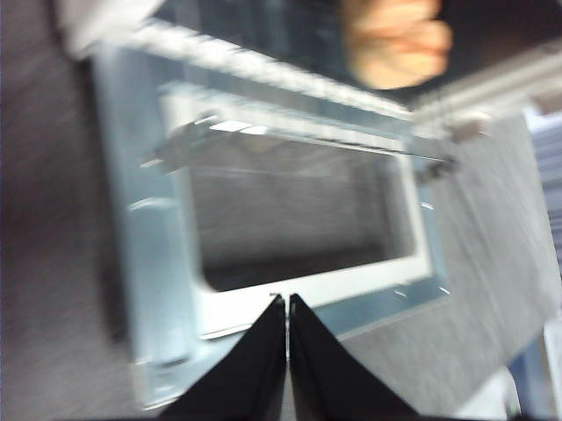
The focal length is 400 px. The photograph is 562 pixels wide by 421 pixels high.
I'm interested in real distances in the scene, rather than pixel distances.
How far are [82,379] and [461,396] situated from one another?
1.319 feet

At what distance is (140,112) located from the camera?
19.6cm

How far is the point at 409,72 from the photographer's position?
274mm

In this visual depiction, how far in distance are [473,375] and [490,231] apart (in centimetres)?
22.3

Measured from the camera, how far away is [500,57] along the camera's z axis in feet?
1.00

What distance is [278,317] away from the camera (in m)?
0.10

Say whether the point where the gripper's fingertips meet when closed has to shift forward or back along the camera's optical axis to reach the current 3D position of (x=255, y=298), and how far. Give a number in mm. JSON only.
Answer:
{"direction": "forward", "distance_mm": 96}

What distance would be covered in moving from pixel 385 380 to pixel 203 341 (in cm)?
22.1

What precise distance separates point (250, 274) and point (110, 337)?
0.306ft

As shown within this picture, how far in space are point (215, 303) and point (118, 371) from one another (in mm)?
58

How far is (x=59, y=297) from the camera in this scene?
185 mm

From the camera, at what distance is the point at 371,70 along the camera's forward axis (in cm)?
28.0

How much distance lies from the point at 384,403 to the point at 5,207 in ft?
0.60

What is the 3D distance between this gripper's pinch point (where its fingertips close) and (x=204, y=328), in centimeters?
8.1

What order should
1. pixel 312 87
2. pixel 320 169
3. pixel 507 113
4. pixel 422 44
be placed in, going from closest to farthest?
pixel 422 44 < pixel 312 87 < pixel 320 169 < pixel 507 113

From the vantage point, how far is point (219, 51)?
240mm

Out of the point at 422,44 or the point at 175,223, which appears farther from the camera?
the point at 422,44

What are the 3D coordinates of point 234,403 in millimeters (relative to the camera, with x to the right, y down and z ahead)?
(-9, 33, 69)

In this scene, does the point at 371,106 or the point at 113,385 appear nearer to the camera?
the point at 113,385

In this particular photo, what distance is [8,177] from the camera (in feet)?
0.59

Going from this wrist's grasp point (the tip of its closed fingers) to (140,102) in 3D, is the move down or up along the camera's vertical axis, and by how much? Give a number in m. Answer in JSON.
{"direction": "up", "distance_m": 0.083}

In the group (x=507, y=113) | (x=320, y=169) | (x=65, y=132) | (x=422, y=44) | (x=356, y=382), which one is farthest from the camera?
(x=507, y=113)

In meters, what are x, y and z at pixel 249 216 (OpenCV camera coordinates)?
(-0.026, 0.004, 0.274)

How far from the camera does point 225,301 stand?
204mm

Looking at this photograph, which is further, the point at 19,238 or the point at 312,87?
the point at 312,87

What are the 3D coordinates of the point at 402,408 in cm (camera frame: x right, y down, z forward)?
(1.9, 3.3, 6.7)

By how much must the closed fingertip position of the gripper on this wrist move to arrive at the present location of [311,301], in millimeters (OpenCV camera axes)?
(14, 27, 126)
